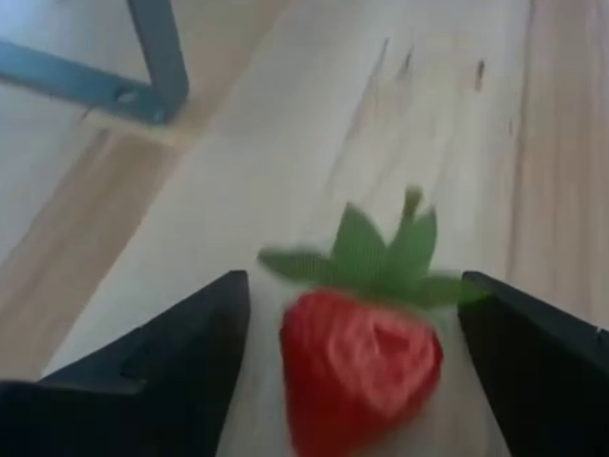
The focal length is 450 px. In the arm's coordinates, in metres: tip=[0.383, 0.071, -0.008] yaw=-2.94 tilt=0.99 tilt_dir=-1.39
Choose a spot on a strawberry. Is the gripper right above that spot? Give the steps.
Strawberry: at (359, 354)
Where the gripper would land: (361, 291)
Gap right in the picture ≈ -0.003 m
Gap up in the picture ≈ -0.022 m
Picture right, in the arm's axes = (cos(yaw), sin(yaw)) = (cos(-2.94), sin(-2.94)) = (-0.980, -0.200)
Picture up, in the arm's axes = (-sin(yaw), cos(yaw)) = (0.200, -0.980)
Move = gap right × picture right + gap up × picture up = -0.003 × (-0.980, -0.200) + (-0.022) × (0.200, -0.980) = (-0.001, 0.022) m
Goal = tip + move = (0.383, 0.071) + (-0.001, 0.022) = (0.382, 0.093) m
Distance to move = √((-0.001)² + 0.022²) = 0.022 m
Lined up (within 0.02 m)? 0.022 ≥ 0.02, so no
